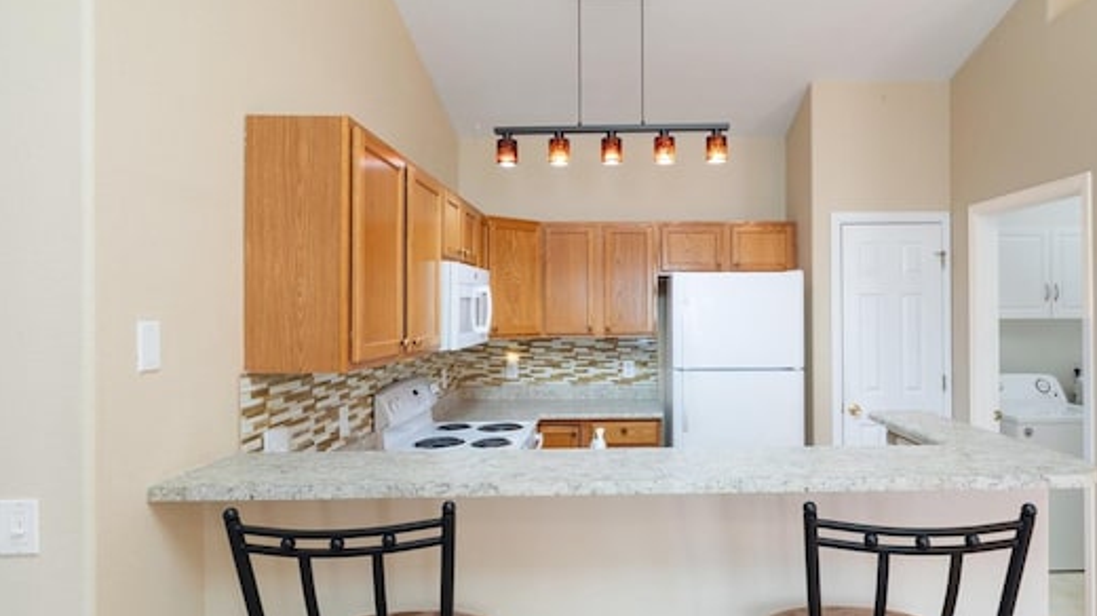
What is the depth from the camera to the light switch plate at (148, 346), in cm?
143.7
